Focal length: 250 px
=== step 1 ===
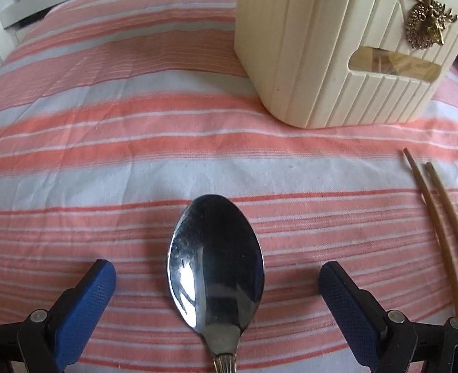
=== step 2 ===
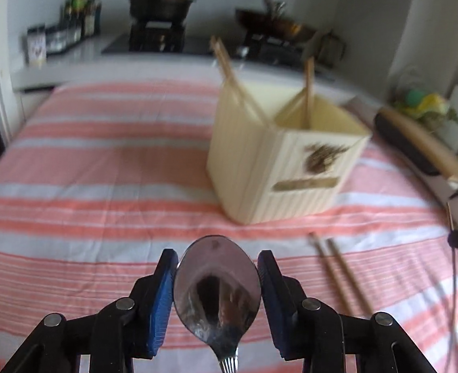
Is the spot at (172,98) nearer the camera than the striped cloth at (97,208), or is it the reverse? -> The striped cloth at (97,208)
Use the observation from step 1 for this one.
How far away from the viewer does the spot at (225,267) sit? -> 9.5 cm
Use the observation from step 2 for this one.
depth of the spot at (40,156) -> 28.6 cm
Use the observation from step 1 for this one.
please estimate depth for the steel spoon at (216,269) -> 9.5 cm
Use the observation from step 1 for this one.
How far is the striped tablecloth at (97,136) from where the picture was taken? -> 14.1 cm
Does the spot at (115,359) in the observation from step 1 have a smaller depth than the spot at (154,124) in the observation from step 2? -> Yes
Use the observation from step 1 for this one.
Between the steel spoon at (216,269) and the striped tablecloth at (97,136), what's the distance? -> 11.2 cm
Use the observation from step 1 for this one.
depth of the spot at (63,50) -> 20.5 cm
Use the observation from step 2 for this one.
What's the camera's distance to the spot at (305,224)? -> 30.1 cm
